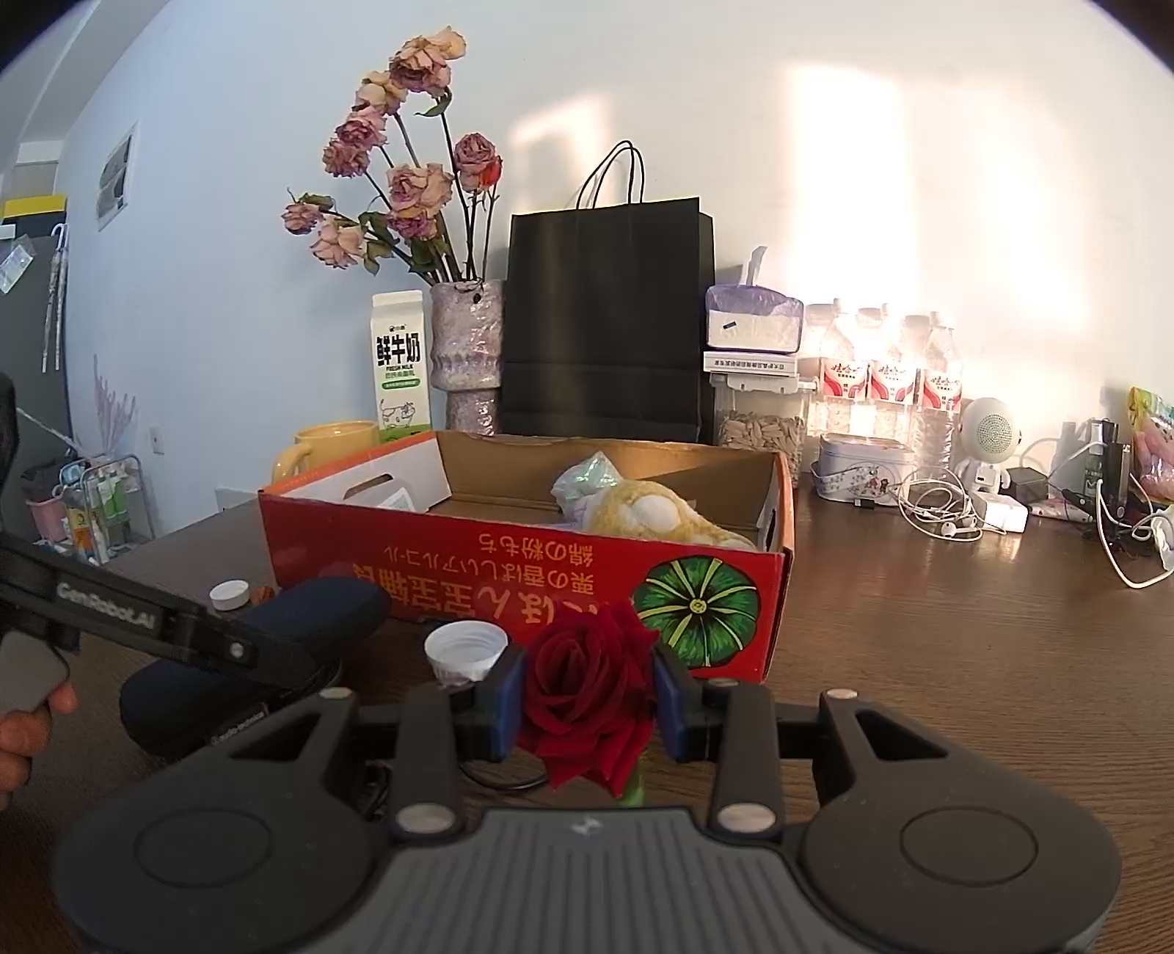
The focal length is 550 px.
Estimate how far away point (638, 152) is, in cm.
61.6
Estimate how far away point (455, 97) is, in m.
0.671
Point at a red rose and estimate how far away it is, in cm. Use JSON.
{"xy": [588, 697], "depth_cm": 12.0}
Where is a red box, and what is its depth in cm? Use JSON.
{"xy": [491, 551], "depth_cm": 26.8}
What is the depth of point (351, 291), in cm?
86.1
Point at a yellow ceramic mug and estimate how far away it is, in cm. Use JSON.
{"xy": [320, 445], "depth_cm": 49.6}
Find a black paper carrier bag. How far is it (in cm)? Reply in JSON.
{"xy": [605, 289], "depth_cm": 60.3}
